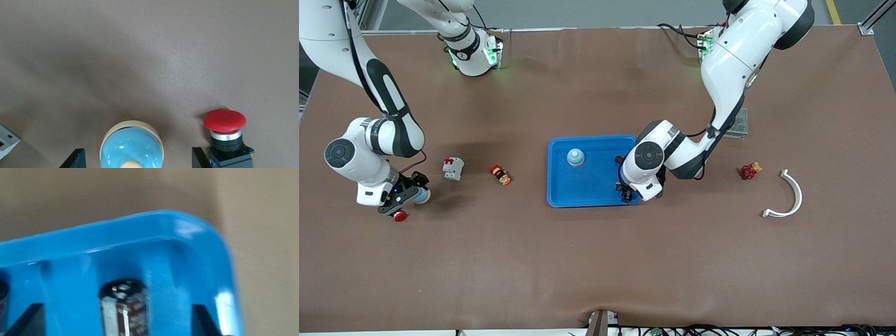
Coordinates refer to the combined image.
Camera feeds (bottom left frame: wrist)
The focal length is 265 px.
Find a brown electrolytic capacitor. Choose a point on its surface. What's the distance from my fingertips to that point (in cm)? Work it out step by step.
Where the fingertips would meet: at (118, 320), depth ~ 16.4 cm
Brown electrolytic capacitor: at (126, 323), depth ~ 15.8 cm
Ahead = object depth - fingertip depth = 15.8 - 16.4 = -0.6 cm
Right of the fingertips ~ 0.6 cm
Down from the fingertips ~ 0.0 cm
Distance = sqrt(ahead**2 + right**2 + down**2) = sqrt((-0.6)**2 + 0.6**2 + 0.0**2) = 0.8 cm
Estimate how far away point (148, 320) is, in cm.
17.8
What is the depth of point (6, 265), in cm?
14.1
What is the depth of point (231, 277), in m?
0.14
